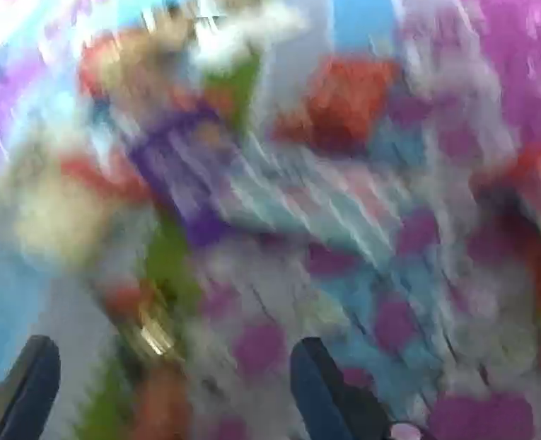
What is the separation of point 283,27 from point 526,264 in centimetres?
21.7

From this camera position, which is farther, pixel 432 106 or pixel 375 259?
pixel 432 106

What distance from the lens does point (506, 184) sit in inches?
6.34

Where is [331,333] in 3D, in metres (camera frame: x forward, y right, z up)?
(0.150, 0.023, -0.040)

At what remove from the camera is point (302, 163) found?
7.87 inches

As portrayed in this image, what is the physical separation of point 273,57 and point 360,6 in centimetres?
7.6

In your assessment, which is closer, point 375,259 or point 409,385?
point 409,385

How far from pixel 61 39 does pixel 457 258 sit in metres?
0.435

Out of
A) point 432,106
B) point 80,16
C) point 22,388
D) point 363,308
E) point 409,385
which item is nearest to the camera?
point 22,388

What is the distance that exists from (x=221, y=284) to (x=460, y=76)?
16.0cm

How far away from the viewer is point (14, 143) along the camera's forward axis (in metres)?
0.304

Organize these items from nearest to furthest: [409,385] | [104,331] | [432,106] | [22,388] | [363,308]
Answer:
[22,388] → [409,385] → [363,308] → [104,331] → [432,106]

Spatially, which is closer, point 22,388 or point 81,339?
point 22,388

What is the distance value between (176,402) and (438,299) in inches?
4.02

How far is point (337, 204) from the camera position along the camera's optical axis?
18.1cm

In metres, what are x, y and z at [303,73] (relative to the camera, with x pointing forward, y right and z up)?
(0.242, 0.022, 0.084)

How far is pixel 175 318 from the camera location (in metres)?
0.169

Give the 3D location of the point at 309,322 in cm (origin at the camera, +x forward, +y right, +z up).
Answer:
(15.4, 1.5, -3.6)

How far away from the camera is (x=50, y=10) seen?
49.1 centimetres

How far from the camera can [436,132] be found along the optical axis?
18.8cm

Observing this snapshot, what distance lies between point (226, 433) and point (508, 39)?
24.4cm

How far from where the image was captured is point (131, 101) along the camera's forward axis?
0.274 meters

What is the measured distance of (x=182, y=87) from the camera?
10.71 inches
